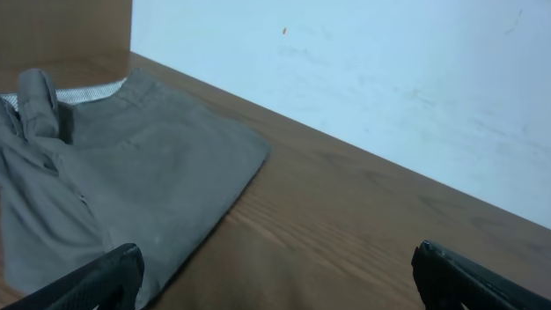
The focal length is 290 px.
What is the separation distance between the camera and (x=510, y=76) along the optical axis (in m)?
0.476

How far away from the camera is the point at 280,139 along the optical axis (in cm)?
53.6

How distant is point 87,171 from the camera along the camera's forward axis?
24.0 cm

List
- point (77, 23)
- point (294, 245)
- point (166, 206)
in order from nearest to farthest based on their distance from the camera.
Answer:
1. point (166, 206)
2. point (294, 245)
3. point (77, 23)

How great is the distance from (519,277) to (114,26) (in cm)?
87.4

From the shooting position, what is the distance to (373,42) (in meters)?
0.522

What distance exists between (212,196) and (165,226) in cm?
7.2

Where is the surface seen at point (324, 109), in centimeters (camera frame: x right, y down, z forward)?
(10.2, -9.5, 59.7)

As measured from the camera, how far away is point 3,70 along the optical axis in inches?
18.10

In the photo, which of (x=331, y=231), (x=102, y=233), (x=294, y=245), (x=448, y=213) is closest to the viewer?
(x=102, y=233)

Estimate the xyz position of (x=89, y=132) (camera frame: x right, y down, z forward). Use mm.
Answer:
(-222, -27, 341)

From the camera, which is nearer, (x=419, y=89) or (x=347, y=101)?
(x=419, y=89)

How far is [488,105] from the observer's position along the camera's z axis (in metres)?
0.502

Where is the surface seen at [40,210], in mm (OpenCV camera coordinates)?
(-188, 44, 228)

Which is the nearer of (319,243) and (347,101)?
(319,243)

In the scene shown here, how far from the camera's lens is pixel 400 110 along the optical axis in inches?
21.69

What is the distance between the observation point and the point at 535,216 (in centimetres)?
55.2

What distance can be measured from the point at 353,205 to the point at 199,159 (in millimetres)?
239

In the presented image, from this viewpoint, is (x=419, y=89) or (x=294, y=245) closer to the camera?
(x=294, y=245)

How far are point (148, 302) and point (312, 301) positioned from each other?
0.149 meters

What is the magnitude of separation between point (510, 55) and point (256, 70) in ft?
1.493

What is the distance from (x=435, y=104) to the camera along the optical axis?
0.528m

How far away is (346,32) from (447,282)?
0.530m
